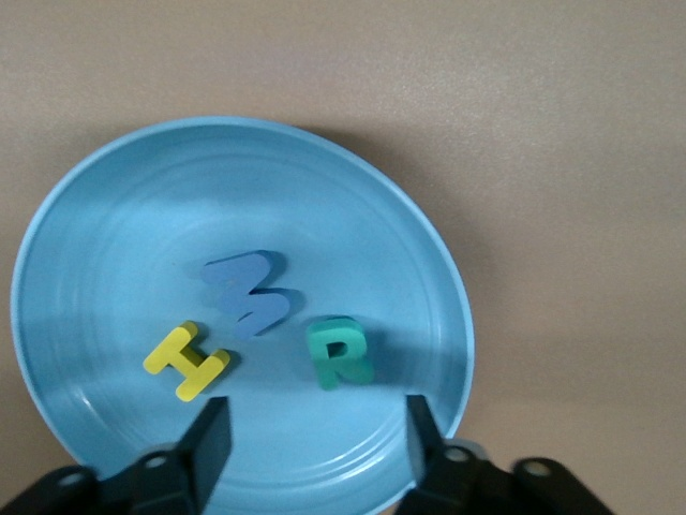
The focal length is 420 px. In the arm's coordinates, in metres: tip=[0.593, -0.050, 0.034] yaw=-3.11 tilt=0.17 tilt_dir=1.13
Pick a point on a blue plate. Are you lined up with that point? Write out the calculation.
Blue plate: at (130, 205)
Going straight down, the gripper lands at: (325, 372)
Gap right in the picture ~ -0.083 m
Gap up in the picture ~ 0.078 m
Picture right, in the arm's axes = (cos(yaw), sin(yaw)) = (cos(-3.11), sin(-3.11)) = (-1.000, -0.032)
Picture up, in the arm's axes = (-sin(yaw), cos(yaw)) = (0.032, -1.000)
Move = gap right * picture right + gap up * picture up = -0.083 * (-1.000, -0.032) + 0.078 * (0.032, -1.000) = (0.085, -0.075) m
New position = tip + move = (0.593, -0.050) + (0.085, -0.075) = (0.678, -0.125) m
Length of the move = sqrt(0.085**2 + (-0.075)**2) = 0.113 m
Lined up (within 0.02 m)? 0.113 >= 0.02, so no
